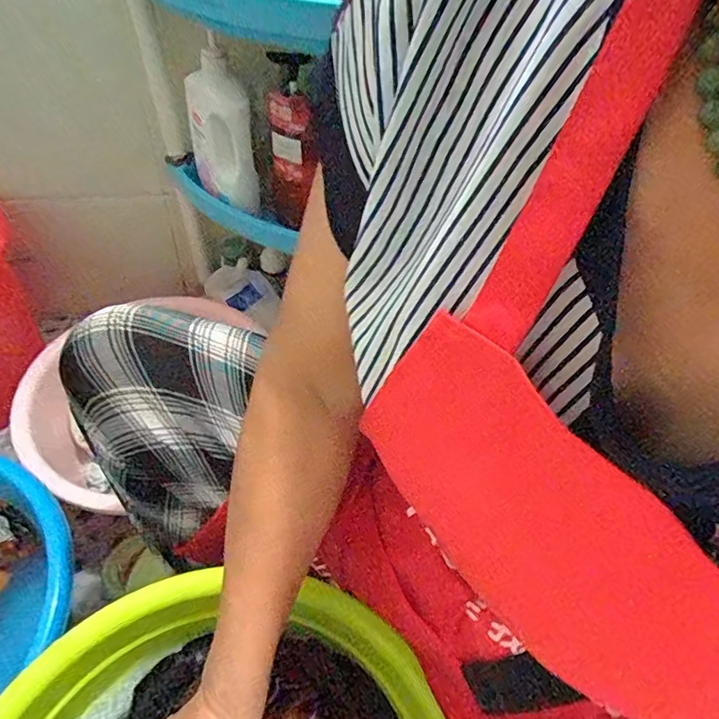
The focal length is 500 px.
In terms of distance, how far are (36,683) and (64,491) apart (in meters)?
0.311

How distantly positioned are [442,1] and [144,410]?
35.2 cm

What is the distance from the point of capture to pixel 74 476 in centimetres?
89.2

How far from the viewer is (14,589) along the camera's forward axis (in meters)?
0.613

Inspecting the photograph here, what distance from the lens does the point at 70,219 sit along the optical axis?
85.6 cm

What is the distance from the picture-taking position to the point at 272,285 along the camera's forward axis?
978mm

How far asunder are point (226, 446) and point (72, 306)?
0.812 meters

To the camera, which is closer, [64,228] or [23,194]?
[23,194]

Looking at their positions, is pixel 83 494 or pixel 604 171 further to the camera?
pixel 83 494

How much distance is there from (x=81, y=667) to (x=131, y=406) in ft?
0.715

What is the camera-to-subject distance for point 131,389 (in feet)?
1.315

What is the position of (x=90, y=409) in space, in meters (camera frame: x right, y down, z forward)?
(-0.222, 0.041, 0.415)

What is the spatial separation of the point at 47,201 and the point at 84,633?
66.7 centimetres

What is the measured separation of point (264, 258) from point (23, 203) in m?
0.378

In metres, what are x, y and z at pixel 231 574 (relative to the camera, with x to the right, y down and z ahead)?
(-0.085, 0.144, 0.336)

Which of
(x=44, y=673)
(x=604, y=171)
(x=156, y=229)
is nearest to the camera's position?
(x=604, y=171)

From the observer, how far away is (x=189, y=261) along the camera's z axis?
3.710 feet

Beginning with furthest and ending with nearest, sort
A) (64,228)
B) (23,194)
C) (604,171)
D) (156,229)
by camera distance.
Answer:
(156,229)
(64,228)
(23,194)
(604,171)

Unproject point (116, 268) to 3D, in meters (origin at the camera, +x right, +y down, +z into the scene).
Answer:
(-0.495, -0.185, 1.024)

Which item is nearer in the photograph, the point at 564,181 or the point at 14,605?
the point at 564,181

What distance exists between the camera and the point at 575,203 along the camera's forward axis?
0.161 metres

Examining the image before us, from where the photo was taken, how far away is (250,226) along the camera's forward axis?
84.1cm

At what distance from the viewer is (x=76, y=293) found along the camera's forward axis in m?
1.014
